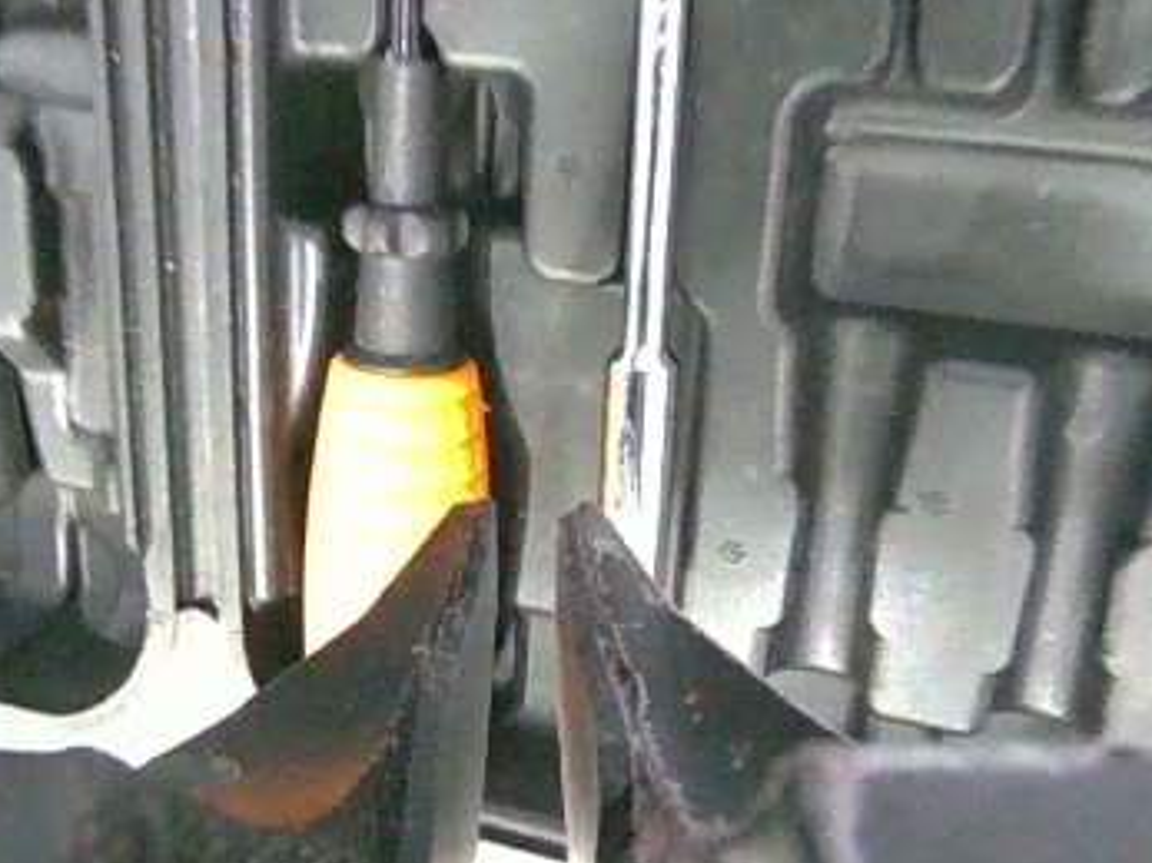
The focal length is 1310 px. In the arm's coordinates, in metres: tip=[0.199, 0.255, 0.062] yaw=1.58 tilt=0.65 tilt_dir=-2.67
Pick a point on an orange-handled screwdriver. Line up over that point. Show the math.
Orange-handled screwdriver: at (396, 456)
Going straight down, the gripper lands at: (595, 449)
Offset right in the image ≈ -0.025 m
Offset up in the image ≈ 0.000 m
Image right, in the arm's axes = (cos(yaw), sin(yaw)) = (cos(1.58), sin(1.58)) = (-0.009, 1.000)
Image up, in the arm's axes = (-sin(yaw), cos(yaw)) = (-1.000, -0.009)
Move = offset right * image right + offset up * image up = -0.025 * (-0.009, 1.000) + 0.000 * (-1.000, -0.009) = (0.000, -0.025) m
Target = tip + move = (0.199, 0.255) + (0.000, -0.025) = (0.199, 0.230) m
Length of the move = sqrt(0.000^2 + (-0.025)^2) = 0.025 m
Lined up before moving (within 0.02 m)? 0.025 >= 0.02, so no
